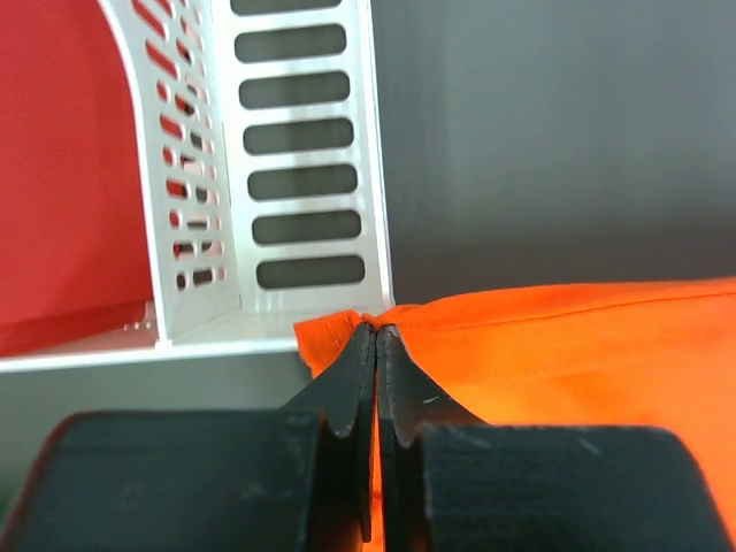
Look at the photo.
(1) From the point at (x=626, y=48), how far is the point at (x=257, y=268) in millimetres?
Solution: That's roughly 224 mm.
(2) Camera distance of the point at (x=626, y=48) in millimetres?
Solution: Looks like 227 mm.
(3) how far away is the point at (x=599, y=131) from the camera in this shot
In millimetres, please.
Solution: It's roughly 232 mm from the lens.
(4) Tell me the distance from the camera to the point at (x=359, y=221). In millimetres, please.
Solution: I'd estimate 240 mm.
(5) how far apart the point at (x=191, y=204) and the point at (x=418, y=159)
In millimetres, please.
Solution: Around 115 mm.
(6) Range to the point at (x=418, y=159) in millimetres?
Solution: 236 mm.
